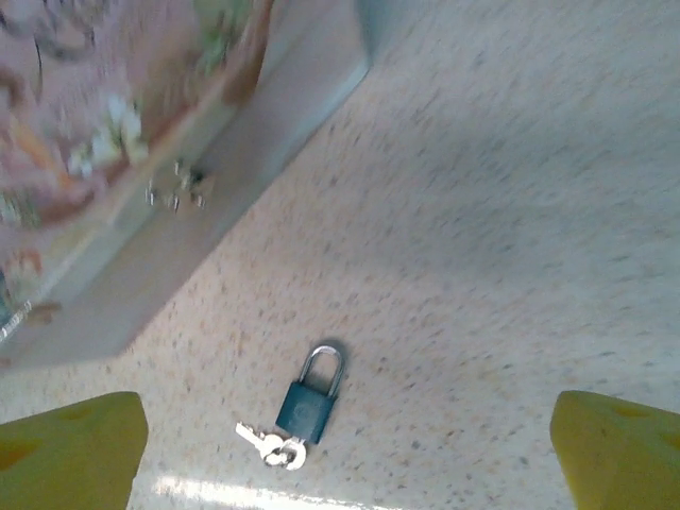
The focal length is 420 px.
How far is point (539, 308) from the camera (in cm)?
20.3
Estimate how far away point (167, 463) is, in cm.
23.0
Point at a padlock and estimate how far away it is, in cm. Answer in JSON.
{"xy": [305, 409], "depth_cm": 20.9}
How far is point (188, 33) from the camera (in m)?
0.163
